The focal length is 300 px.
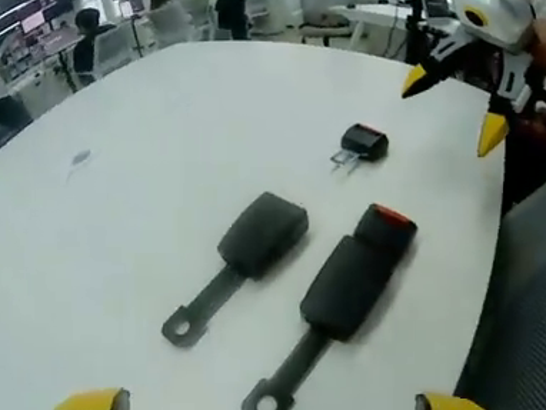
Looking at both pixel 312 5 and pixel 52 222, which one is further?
pixel 312 5

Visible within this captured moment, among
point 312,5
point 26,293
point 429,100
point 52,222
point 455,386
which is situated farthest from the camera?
point 312,5

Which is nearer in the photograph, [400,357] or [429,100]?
[400,357]

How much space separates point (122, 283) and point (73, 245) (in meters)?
0.10

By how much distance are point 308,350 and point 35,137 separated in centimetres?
73.0

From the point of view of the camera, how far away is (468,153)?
1.212 feet

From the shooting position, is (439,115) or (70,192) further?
(439,115)

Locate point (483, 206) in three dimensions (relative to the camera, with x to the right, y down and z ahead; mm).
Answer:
(244, -7, 293)

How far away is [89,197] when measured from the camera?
34.1cm

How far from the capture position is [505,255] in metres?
0.25

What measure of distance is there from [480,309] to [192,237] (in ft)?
0.89

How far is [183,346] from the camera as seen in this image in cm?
20.2

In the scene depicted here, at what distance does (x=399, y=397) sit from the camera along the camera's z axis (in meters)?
0.16

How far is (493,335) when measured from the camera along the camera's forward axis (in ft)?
0.64

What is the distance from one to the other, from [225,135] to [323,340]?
1.003ft

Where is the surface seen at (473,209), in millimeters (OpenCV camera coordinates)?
(226, -3, 290)

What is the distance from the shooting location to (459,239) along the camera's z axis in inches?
10.29

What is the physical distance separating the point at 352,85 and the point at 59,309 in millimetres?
574

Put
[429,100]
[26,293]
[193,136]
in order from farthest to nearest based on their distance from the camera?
[429,100], [193,136], [26,293]

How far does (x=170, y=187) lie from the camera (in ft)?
1.11

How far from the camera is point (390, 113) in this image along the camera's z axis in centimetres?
44.8

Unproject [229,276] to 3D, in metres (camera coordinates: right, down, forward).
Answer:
(-0.036, 0.059, 0.246)

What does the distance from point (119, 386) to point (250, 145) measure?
31.2cm
